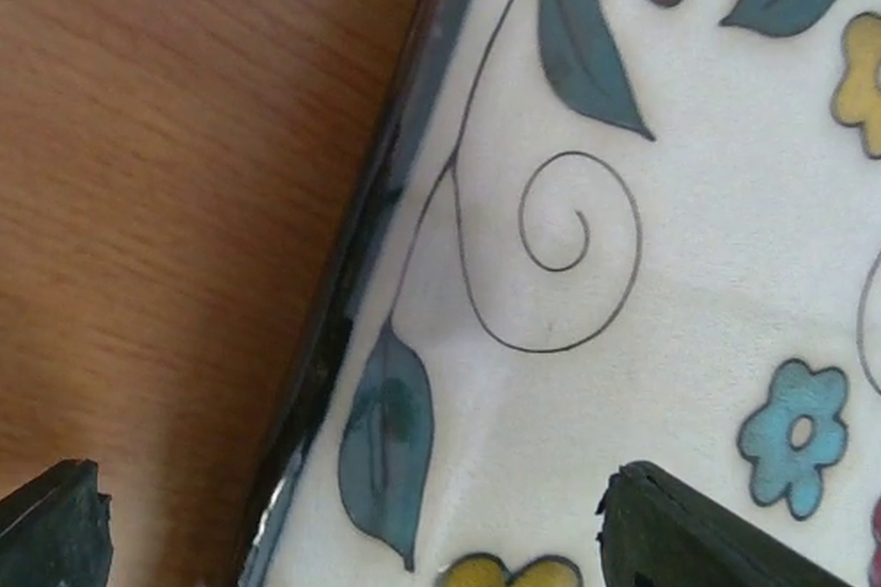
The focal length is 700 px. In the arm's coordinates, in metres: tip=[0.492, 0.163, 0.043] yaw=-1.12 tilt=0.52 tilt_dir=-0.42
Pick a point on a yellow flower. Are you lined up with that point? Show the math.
Yellow flower: pixel (878, 100)
Where the gripper would land: (342, 492)
Error right in the picture ≈ 0.125 m
Error up in the picture ≈ 0.061 m
Picture right, in the arm's axes = (cos(yaw), sin(yaw)) = (cos(-1.12), sin(-1.12)) = (0.436, -0.900)
Picture up, in the arm's axes = (-sin(yaw), cos(yaw)) = (0.900, 0.436)
Move = error right × picture right + error up × picture up = 0.125 × (0.436, -0.900) + 0.061 × (0.900, 0.436) = (0.109, -0.086) m
Target = tip + move = (0.492, 0.163) + (0.109, -0.086) = (0.601, 0.077) m
Length of the move = √(0.109² + (-0.086)²) = 0.139 m
Lined up (within 0.02 m)? 0.139 ≥ 0.02, so no
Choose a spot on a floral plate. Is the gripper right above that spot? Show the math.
Floral plate: pixel (630, 242)
Where the gripper would land: (342, 492)
Error right in the picture ≈ 0.059 m
Error up in the picture ≈ 0.033 m
Picture right, in the arm's axes = (cos(yaw), sin(yaw)) = (cos(-1.12), sin(-1.12)) = (0.436, -0.900)
Picture up, in the arm's axes = (-sin(yaw), cos(yaw)) = (0.900, 0.436)
Move = error right × picture right + error up × picture up = 0.059 × (0.436, -0.900) + 0.033 × (0.900, 0.436) = (0.055, -0.039) m
Target = tip + move = (0.492, 0.163) + (0.055, -0.039) = (0.547, 0.124) m
Length of the move = √(0.055² + (-0.039)²) = 0.067 m
Lined up (within 0.02 m)? 0.067 ≥ 0.02, so no
